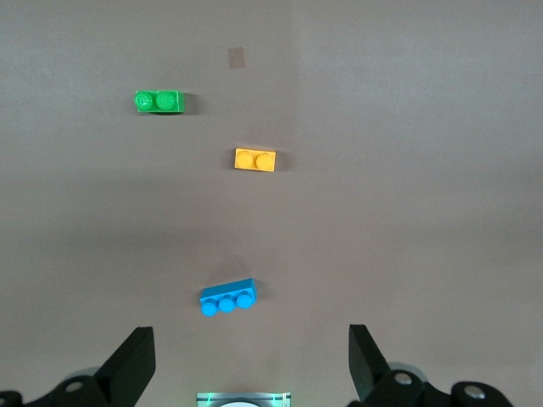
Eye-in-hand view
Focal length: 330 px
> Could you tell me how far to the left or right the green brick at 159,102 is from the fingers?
15.9 centimeters to the left
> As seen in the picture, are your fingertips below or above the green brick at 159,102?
Below
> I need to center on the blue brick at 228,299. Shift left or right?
Left
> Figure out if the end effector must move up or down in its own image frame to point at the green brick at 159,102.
Up
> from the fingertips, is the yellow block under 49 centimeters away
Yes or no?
Yes
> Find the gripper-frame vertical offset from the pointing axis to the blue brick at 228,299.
13.2 centimeters down
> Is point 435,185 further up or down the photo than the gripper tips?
Up
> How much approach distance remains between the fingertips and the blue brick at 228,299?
Around 39.2 centimeters
